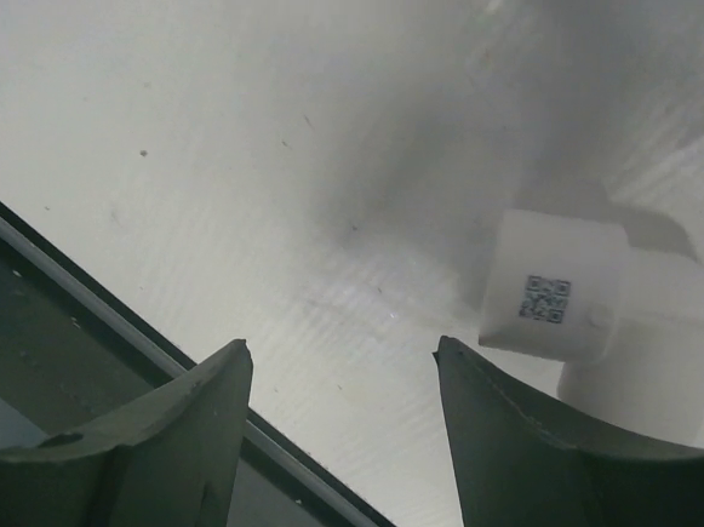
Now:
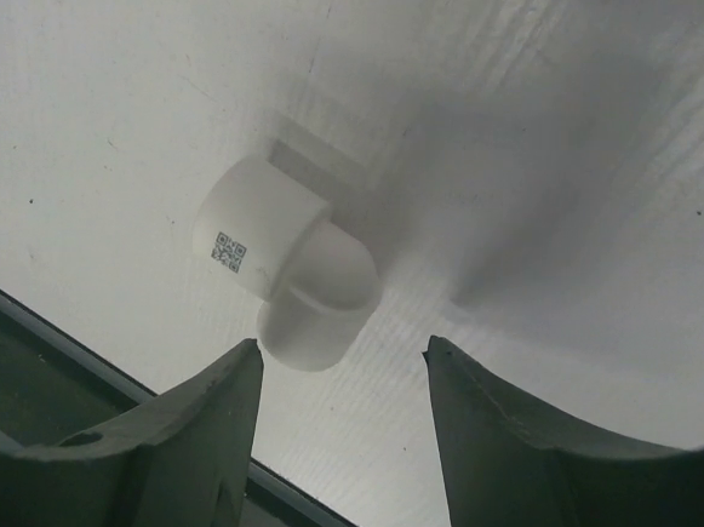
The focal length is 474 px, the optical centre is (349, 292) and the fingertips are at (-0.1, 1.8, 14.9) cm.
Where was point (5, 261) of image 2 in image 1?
[68, 210]
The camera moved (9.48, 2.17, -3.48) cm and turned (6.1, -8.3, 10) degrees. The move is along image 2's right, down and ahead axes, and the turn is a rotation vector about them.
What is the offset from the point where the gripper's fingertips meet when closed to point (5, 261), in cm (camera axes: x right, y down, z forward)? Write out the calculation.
In image 1: (68, 210)
Lens distortion: small
With the camera's turn undone = (68, 210) rotated by (-6.1, 8.3, -10) degrees = (151, 305)
Shift in x = 151 - 5 = 146 px
Pixels from centre = 151 - 349 = -198 px
Depth = (focal length × move right - pixels from centre × move ahead) / shift = (474 × 9.48 - (-198) × (-3.48)) / 146 = (4493.52 - 689.04) / 146 = 3804.48 / 146 = 26.1 cm
Right of the camera ≈ -19.2 cm
Down from the camera ≈ -1.7 cm
Offset = (right, down, depth) - fingertips = (-19.2, -1.7, 26.1) - (-0.1, 1.8, 14.9) = (-19.1, -3.5, 11.2) cm
Between the fingers? no
